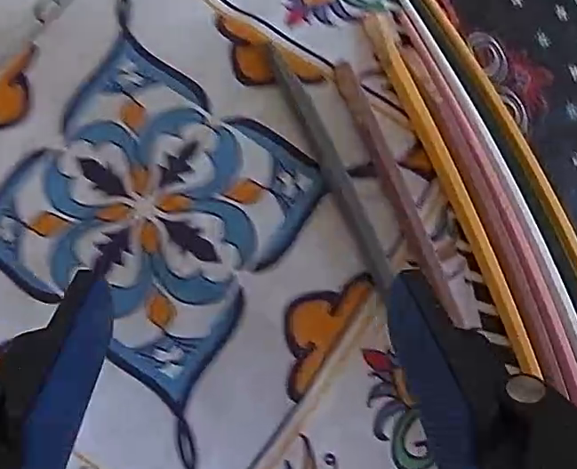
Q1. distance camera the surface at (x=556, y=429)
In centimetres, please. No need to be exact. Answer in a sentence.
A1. From the viewpoint of this photo, the surface at (x=556, y=429) is 7 cm away.

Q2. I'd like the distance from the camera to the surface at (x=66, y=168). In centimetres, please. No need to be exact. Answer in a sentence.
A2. The surface at (x=66, y=168) is at a depth of 16 cm.

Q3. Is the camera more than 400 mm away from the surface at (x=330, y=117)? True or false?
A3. false

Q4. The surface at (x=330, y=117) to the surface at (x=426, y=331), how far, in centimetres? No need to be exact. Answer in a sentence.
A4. Measured point to point, the surface at (x=330, y=117) and the surface at (x=426, y=331) are 10 cm apart.

